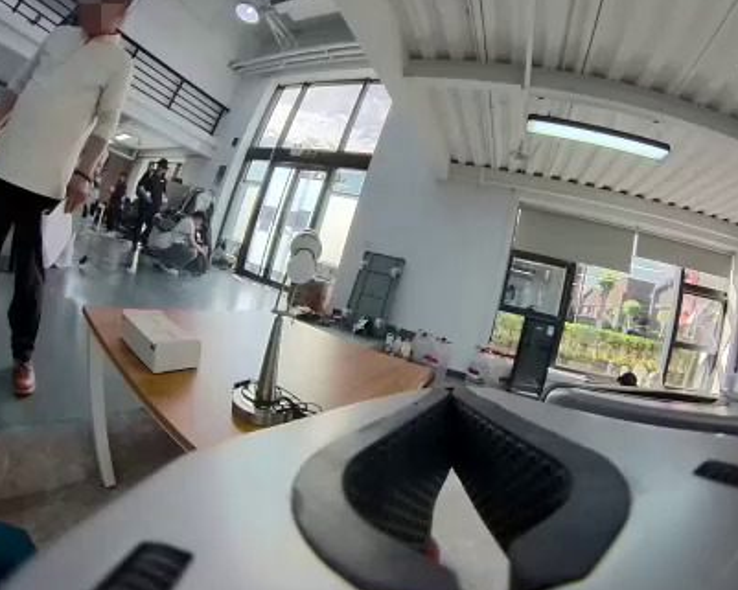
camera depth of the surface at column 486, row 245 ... 349 centimetres.
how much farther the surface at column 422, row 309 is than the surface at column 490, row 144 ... 105 centimetres.
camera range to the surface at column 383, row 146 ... 426 centimetres.
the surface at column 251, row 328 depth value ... 134 centimetres.
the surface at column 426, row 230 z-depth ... 387 centimetres.
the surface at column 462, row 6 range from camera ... 118 centimetres.
